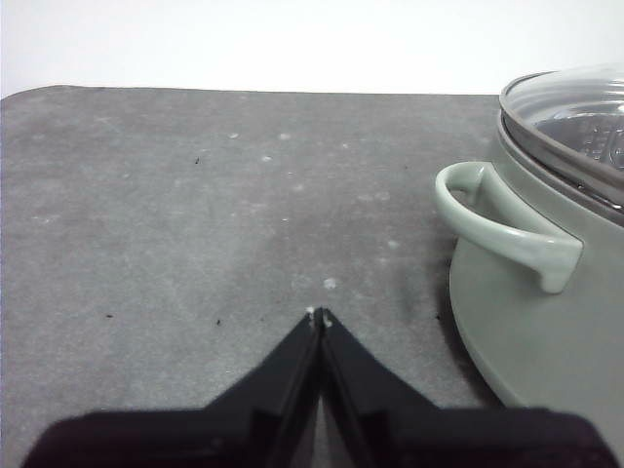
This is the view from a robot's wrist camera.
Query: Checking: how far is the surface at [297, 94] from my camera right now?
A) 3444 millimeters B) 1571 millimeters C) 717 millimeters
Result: C) 717 millimeters
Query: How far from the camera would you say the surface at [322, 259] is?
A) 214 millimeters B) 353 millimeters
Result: B) 353 millimeters
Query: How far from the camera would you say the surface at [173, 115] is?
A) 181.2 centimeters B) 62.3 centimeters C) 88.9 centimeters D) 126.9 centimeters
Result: B) 62.3 centimeters
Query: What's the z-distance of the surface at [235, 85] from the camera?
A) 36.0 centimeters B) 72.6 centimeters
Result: B) 72.6 centimeters
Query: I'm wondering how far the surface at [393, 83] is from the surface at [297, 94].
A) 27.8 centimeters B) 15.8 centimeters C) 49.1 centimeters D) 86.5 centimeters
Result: B) 15.8 centimeters
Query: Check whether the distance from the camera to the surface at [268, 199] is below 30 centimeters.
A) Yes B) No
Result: B) No
